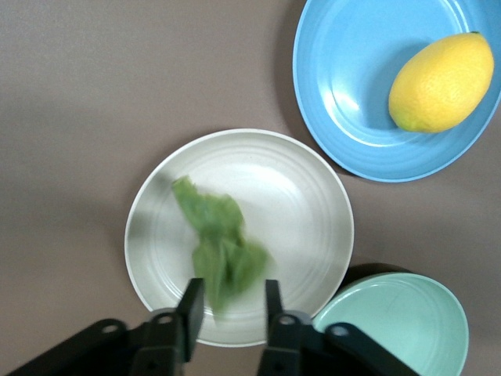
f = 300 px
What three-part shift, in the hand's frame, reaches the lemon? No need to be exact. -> Head 15 centimeters right, 14 centimeters up and 7 centimeters forward.
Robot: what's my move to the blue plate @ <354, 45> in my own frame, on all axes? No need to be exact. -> 10 centimeters right, 18 centimeters up and 11 centimeters forward from the fingertips.
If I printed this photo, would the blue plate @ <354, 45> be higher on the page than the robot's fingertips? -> Yes.
